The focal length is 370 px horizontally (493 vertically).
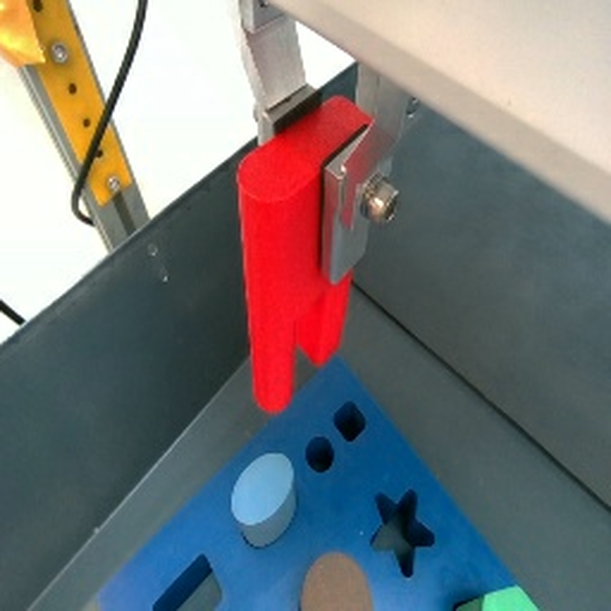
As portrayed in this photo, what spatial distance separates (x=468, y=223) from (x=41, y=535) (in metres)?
0.424

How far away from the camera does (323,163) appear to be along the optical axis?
122 mm

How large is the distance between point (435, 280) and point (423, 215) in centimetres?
5.2

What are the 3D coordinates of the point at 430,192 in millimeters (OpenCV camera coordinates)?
(136, -88, 382)

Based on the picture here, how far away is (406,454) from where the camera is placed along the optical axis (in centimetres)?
29.6

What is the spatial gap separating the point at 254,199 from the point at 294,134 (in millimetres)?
27

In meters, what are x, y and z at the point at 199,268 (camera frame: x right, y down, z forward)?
(-0.087, -0.024, 0.328)

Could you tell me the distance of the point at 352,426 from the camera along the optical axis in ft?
1.106

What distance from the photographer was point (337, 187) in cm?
11.9

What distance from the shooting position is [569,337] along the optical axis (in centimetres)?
32.4

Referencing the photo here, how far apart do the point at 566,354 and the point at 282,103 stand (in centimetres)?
32.2

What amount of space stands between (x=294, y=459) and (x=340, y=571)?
0.293 feet

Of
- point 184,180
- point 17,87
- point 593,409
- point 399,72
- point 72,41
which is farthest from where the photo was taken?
point 184,180

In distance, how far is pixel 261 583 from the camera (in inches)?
10.15

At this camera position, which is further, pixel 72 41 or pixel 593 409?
pixel 593 409

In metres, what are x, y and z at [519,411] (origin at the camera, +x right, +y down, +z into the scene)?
(0.208, 0.075, 0.348)

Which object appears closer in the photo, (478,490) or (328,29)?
(328,29)

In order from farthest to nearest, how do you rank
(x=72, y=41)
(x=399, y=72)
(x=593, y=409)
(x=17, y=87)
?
(x=593, y=409) > (x=17, y=87) > (x=72, y=41) > (x=399, y=72)

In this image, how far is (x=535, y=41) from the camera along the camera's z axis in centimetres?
6.0

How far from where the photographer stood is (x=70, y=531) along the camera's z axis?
0.305m

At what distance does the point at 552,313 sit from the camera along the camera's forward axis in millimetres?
330

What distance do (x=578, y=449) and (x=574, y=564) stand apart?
71 millimetres
